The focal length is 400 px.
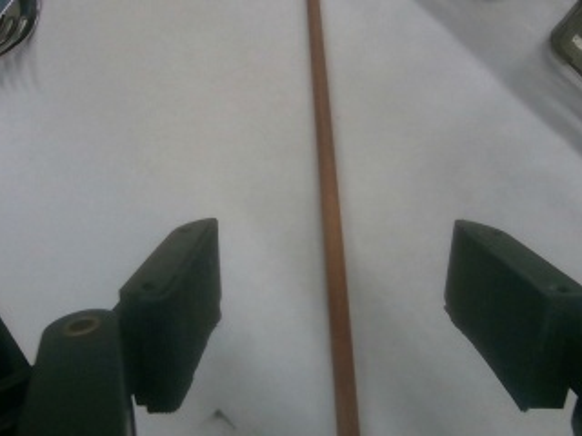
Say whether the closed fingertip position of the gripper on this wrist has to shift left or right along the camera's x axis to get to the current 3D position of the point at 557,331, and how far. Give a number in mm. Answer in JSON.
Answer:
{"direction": "right", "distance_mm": 34}

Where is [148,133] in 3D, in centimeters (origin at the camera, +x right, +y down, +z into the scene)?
(-6.0, -3.6, 16.8)

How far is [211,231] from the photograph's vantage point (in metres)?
0.096

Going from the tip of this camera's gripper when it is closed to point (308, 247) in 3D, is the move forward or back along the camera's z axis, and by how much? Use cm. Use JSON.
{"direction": "forward", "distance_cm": 4.2}

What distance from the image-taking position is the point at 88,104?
0.173 m

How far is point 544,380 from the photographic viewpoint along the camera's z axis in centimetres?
6.9

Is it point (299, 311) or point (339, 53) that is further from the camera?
point (339, 53)

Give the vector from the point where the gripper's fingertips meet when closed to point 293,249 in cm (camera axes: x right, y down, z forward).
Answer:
(-1.0, 0.6, 4.2)

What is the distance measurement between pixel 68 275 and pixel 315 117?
118 mm

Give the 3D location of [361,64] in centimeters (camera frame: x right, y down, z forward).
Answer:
(3.0, -6.6, 17.0)

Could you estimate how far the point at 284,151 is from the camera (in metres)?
0.163

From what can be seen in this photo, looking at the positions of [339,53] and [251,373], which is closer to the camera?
[251,373]

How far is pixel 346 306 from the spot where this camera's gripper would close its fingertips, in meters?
0.046

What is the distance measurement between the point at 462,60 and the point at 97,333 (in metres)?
0.170

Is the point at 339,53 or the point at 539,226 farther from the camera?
the point at 339,53

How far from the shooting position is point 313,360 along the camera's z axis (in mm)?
145

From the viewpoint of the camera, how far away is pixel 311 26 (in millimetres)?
174

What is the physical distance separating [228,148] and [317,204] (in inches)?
1.74

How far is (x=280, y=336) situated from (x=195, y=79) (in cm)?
11.4

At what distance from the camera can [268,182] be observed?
0.161m

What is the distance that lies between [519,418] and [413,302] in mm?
53

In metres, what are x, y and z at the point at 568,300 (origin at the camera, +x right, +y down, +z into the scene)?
(0.046, 0.014, 0.064)

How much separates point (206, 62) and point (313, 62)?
0.154 ft

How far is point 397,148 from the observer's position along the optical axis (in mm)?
161

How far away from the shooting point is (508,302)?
0.075 meters
